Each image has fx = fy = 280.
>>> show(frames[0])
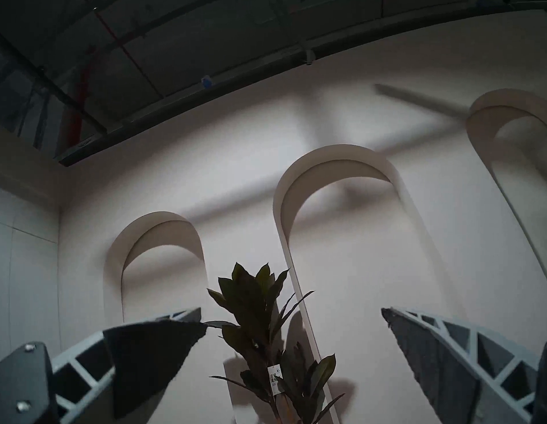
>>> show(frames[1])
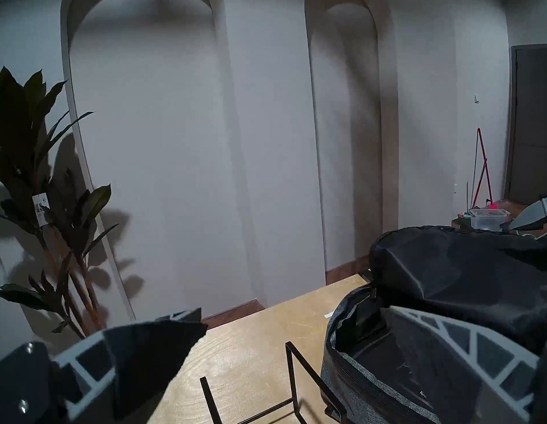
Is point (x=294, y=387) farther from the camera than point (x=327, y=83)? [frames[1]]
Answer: Nope.
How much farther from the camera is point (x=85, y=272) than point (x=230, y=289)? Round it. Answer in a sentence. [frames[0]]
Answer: Point (x=85, y=272) is farther by 0.7 m.
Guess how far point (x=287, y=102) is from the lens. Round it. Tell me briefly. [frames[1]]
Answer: Looks like 1.6 m.
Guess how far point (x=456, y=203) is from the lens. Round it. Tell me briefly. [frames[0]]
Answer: Looks like 1.4 m.
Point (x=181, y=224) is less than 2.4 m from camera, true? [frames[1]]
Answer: Yep.
